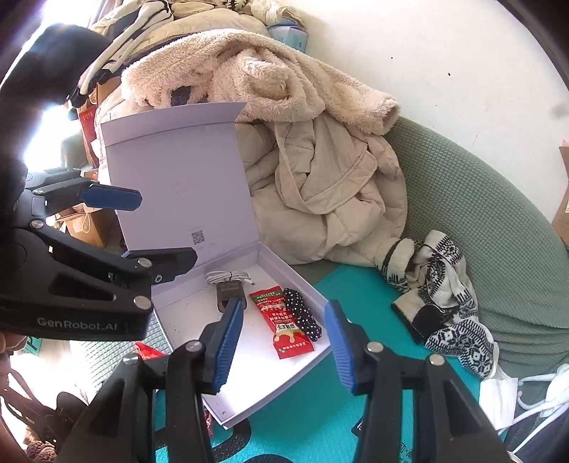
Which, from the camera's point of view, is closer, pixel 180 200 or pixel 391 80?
pixel 180 200

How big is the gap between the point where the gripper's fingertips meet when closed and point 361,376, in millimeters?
73

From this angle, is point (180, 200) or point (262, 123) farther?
point (262, 123)

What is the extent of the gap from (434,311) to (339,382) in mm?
240

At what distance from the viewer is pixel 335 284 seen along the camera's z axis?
1.321 feet

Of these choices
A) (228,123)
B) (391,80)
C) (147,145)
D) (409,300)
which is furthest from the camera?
(391,80)

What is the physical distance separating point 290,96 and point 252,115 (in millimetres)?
68

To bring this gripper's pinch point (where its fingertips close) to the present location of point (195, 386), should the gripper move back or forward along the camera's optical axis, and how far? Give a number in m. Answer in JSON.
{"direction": "back", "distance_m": 0.074}

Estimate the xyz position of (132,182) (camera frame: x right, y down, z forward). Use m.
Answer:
(-0.215, -0.086, 0.244)

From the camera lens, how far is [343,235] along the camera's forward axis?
384 mm

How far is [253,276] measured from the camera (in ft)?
1.247

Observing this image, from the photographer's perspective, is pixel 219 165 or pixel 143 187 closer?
pixel 143 187

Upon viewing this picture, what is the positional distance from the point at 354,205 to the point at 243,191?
204mm

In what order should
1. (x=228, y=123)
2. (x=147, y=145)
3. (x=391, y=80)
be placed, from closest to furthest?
(x=147, y=145)
(x=228, y=123)
(x=391, y=80)

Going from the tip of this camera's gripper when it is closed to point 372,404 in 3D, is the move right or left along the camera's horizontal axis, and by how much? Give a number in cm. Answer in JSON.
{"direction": "right", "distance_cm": 2.4}

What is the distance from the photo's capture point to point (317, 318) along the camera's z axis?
31.7 centimetres

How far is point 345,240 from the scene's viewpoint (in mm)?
384

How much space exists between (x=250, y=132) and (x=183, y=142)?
11.6 cm

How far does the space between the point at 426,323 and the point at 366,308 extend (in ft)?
0.416

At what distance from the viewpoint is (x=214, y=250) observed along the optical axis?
13.11 inches

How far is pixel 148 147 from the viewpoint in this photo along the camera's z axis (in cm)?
24.7

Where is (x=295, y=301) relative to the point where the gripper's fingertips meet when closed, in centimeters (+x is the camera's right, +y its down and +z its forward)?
(1.6, 5.2, 19.4)

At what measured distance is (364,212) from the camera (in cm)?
38.9

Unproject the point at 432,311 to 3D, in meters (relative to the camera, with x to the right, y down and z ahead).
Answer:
(0.291, 0.135, 0.339)

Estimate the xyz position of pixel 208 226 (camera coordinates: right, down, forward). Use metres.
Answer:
(-0.118, -0.025, 0.322)

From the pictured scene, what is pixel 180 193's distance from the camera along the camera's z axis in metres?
0.289

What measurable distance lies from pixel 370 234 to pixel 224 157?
293 mm
